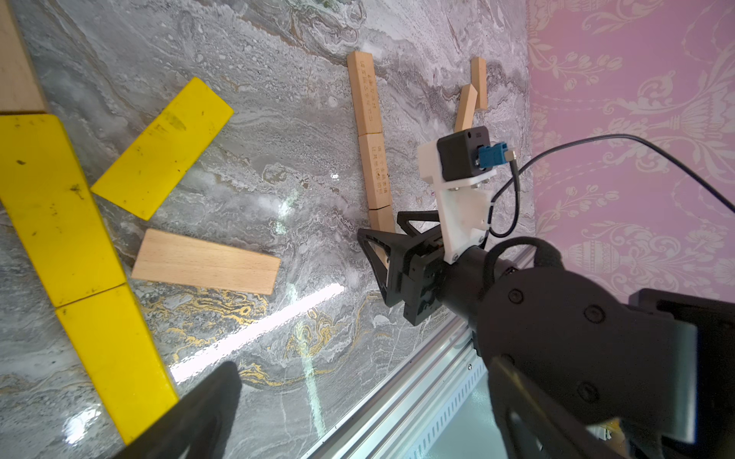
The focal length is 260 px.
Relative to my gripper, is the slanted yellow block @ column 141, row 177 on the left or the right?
Left.
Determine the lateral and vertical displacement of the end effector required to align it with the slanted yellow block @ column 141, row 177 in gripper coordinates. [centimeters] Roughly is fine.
Left by 13 centimeters, up by 4 centimeters.
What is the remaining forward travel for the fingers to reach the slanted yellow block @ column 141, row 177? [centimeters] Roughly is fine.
9 centimeters.
